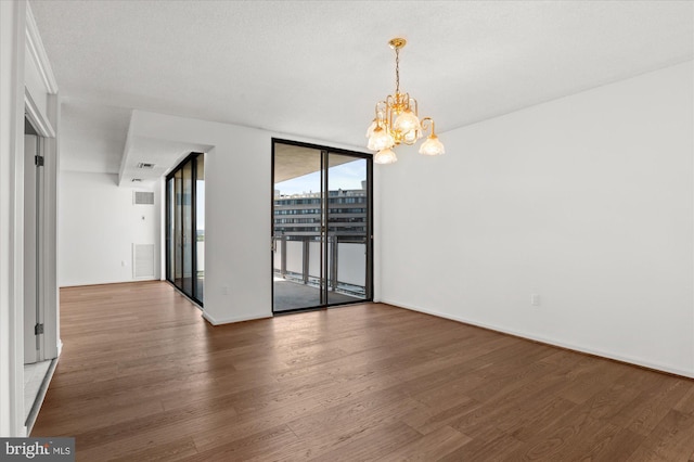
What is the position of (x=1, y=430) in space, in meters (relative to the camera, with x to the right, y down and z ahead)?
(-1.49, 0.86, 1.51)

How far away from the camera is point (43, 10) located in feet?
7.25

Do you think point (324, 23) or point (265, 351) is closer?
point (324, 23)

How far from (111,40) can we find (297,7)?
146cm

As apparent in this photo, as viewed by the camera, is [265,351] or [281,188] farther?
[281,188]

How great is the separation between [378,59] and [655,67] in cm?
239

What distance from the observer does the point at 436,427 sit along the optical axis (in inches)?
83.0

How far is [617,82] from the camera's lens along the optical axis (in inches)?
128

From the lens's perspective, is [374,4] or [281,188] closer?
[374,4]

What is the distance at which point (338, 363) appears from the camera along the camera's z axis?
10.3 feet

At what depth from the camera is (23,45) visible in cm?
171

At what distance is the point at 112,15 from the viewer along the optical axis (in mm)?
2281

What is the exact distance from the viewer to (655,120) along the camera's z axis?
304 cm

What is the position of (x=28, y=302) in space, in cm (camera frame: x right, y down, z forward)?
(-278, 62, 306)

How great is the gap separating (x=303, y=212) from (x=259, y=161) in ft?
3.43

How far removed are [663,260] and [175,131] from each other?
5.14 meters

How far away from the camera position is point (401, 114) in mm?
2523

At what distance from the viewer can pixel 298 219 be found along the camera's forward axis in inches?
213

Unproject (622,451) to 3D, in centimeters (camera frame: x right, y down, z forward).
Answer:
(148, 119, 188)

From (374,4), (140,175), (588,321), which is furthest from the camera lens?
(140,175)

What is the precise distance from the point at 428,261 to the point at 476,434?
3.17 m

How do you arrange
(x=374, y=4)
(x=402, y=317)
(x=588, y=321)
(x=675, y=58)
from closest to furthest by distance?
(x=374, y=4)
(x=675, y=58)
(x=588, y=321)
(x=402, y=317)

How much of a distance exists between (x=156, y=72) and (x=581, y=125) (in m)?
4.04
